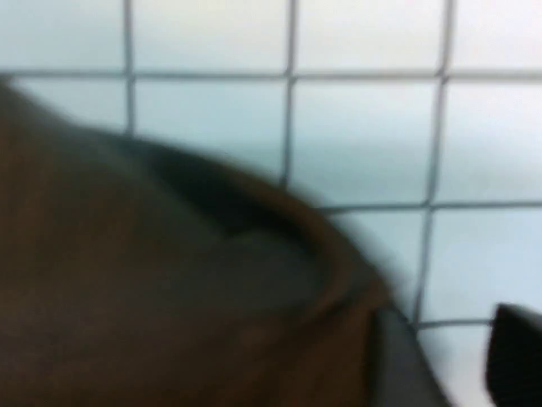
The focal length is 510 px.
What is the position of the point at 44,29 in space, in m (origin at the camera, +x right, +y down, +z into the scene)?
(-0.061, -0.047, 0.139)

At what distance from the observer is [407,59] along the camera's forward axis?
15.3 cm

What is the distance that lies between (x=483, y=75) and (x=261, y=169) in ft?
0.237

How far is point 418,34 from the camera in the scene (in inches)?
6.00

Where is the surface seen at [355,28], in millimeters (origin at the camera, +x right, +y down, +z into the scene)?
(25, -51, 150)

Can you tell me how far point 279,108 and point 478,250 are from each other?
80 millimetres

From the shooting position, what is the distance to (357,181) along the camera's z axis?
15.8 centimetres

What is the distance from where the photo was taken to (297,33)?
0.148 m

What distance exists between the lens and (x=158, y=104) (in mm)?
147

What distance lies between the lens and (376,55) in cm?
15.2

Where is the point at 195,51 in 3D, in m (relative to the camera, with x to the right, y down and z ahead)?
(-0.022, -0.043, 0.146)

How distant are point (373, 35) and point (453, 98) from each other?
3.1 cm

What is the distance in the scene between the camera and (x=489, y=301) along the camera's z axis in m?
0.173

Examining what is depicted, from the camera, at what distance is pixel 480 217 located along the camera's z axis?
0.546 feet

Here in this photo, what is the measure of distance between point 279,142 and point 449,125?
2.08 inches

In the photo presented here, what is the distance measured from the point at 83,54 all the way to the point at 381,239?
104 mm

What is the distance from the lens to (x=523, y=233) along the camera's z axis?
0.169 m

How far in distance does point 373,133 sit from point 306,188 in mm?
26
